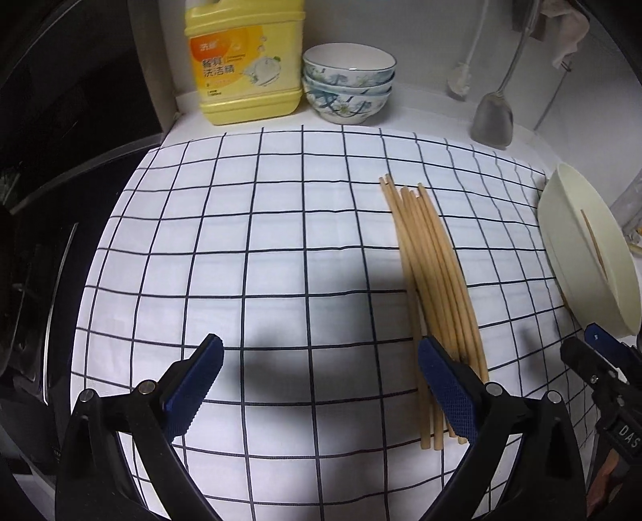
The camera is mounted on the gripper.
The surface at (386, 336) is less than 0.09 metres from camera, true? Yes or no?
Answer:
no
What depth would a depth sensor at the camera report for the surface at (299, 336)?
Answer:
0.165 metres
What's the spatial distance between the surface at (125, 242) and the surface at (176, 118)?
Answer:
0.252 metres
I need to know which of the surface at (283, 442) and the surface at (167, 380) is farther from the camera.
Answer:
the surface at (283, 442)
Given the surface at (176, 118) and the surface at (125, 242), return the one closer to the camera.
Answer:
the surface at (125, 242)
Depth of the surface at (254, 193) from the viewer?
Answer:
0.219 metres
